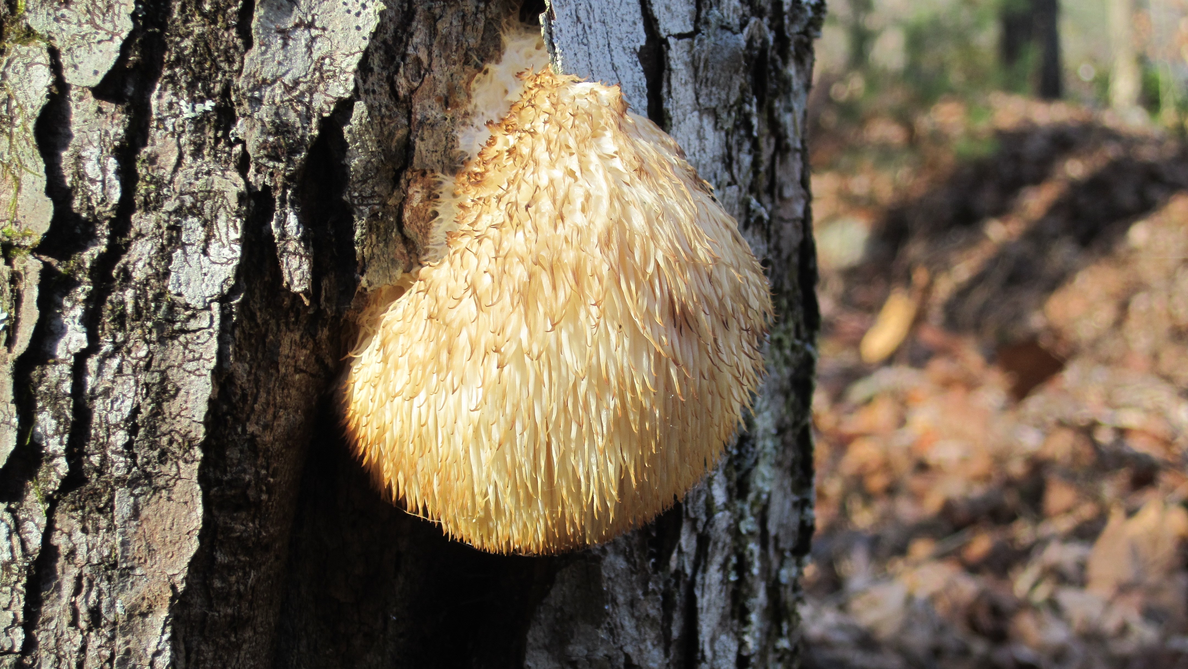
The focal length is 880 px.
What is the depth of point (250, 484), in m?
0.323
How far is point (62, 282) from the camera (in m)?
0.291
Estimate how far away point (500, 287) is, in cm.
28.8
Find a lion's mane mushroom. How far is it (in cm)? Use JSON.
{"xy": [557, 327], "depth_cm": 27.9}
